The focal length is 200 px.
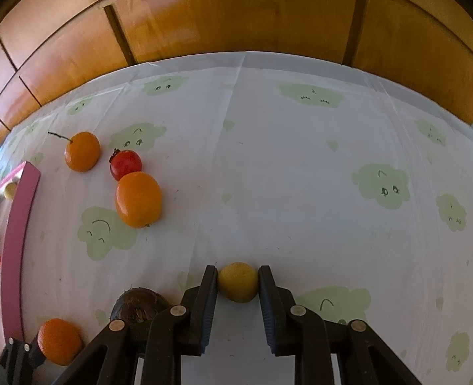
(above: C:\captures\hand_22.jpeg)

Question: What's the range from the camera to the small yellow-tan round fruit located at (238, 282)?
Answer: 100mm

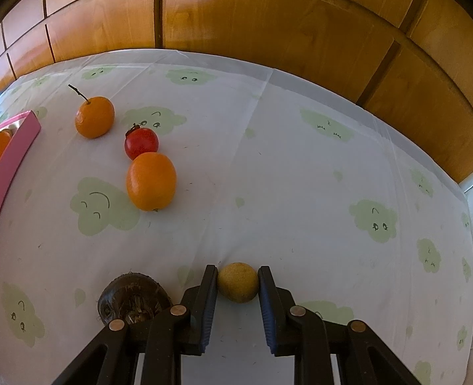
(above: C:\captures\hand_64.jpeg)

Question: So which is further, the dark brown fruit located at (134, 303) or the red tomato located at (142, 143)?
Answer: The red tomato

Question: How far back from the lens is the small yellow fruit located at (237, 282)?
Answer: 99mm

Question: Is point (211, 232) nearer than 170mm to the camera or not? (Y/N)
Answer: Y

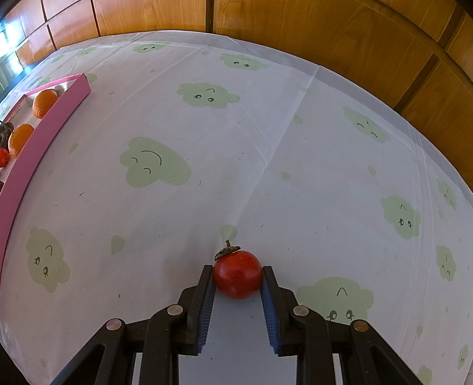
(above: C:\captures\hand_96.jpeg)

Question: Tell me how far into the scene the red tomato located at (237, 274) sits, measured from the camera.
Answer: 100mm

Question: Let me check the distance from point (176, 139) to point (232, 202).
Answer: 74mm

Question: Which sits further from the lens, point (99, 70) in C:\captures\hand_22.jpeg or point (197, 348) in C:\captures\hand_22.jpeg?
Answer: Point (99, 70) in C:\captures\hand_22.jpeg

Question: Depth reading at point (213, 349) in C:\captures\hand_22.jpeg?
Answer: 94mm

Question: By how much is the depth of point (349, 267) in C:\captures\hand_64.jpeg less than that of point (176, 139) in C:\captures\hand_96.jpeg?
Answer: 31mm

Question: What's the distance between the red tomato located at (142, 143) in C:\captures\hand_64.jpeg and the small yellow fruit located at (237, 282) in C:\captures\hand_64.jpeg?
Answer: 118mm

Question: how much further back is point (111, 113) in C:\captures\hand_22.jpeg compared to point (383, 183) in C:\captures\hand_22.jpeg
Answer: 70mm

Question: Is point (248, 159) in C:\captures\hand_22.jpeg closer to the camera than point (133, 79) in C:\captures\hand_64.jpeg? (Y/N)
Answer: Y

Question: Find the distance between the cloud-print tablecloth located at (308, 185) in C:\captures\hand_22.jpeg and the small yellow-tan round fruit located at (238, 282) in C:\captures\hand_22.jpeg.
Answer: 85mm

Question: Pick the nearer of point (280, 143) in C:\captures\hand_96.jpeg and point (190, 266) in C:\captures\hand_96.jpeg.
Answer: Point (190, 266) in C:\captures\hand_96.jpeg

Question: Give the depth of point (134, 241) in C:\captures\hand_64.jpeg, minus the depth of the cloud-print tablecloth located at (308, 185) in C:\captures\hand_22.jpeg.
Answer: -24mm

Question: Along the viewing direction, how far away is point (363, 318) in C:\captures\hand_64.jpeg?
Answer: 110mm

